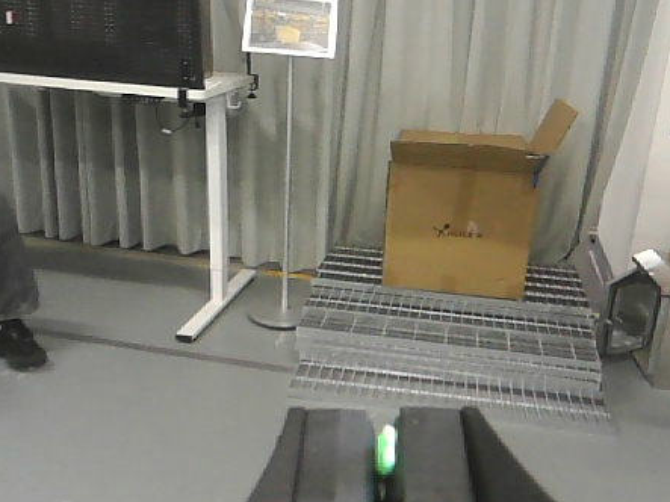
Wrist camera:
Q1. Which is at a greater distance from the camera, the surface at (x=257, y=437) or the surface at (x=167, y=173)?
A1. surface at (x=167, y=173)

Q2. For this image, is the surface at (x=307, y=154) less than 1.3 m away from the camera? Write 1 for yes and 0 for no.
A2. 0

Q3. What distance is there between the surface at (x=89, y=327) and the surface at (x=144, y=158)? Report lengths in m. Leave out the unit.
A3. 0.83

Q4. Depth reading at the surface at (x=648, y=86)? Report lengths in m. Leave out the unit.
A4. 2.64

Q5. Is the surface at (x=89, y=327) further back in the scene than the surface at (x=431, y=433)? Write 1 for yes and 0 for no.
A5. 1

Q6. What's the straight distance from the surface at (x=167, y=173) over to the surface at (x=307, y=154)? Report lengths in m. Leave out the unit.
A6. 0.61

